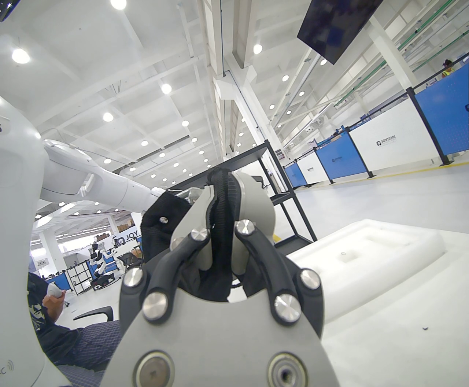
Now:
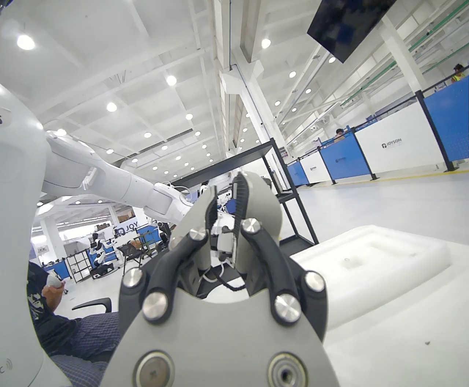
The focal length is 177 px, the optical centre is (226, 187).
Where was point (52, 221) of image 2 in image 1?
[51, 234]
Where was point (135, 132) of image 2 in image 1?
[132, 141]
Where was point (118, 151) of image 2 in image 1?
[116, 160]
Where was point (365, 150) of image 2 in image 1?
[360, 149]
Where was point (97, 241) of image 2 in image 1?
[97, 251]
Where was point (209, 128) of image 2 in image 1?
[206, 134]
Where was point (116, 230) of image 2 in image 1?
[116, 240]
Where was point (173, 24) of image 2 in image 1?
[166, 34]
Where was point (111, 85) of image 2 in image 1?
[106, 96]
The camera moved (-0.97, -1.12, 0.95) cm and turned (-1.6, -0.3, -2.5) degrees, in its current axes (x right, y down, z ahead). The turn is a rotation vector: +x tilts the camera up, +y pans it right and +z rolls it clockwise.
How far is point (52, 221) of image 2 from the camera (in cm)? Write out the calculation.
Match in image 1: (51, 234)
Lens distortion: too large to triangulate
Depth ~ 535.4 cm
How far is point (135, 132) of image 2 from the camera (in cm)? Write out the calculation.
Match in image 1: (132, 141)
Lens distortion: small
Without the rotation = (132, 141) rotated by (1.6, 0.3, 2.5) degrees = (135, 132)
Parallax in x = 135 - 135 = 0 px, too small to triangulate
Depth ~ 525.9 cm
